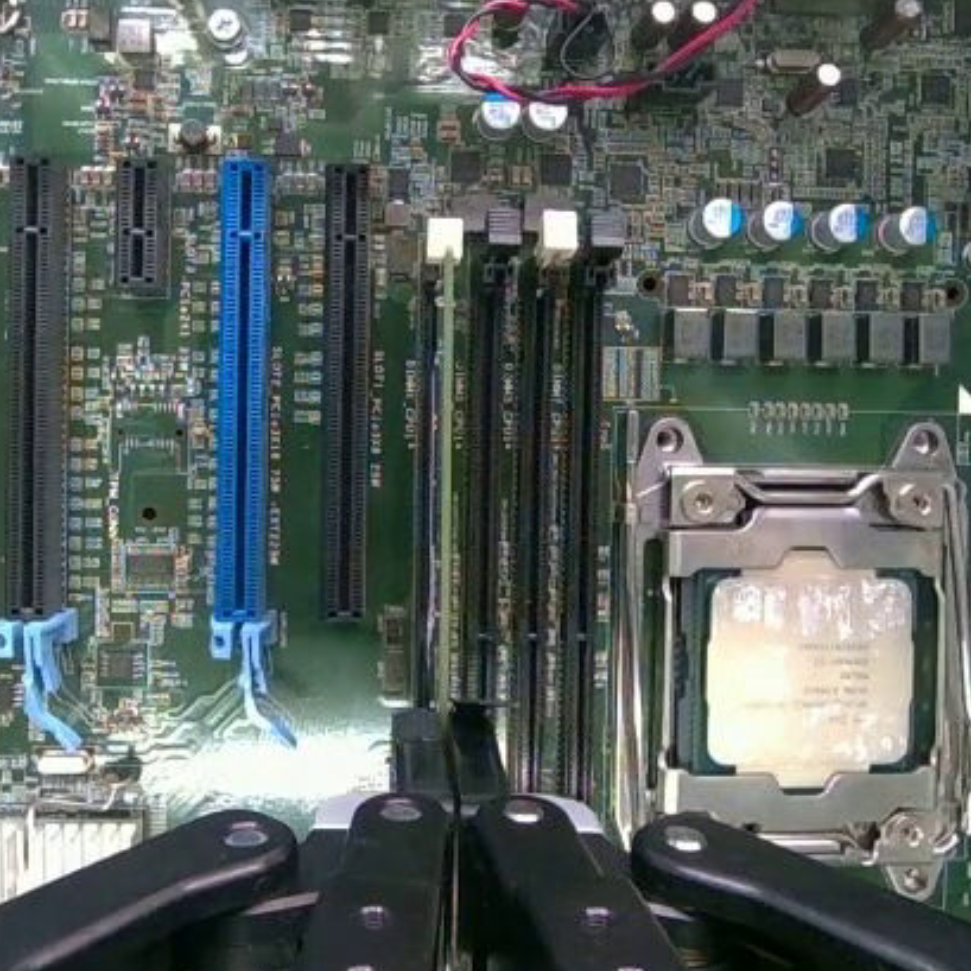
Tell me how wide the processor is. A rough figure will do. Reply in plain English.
Width-wise, the processor comes in at 44 mm.

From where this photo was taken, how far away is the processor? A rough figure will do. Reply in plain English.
The z-distance from the camera to the processor is 192 mm.

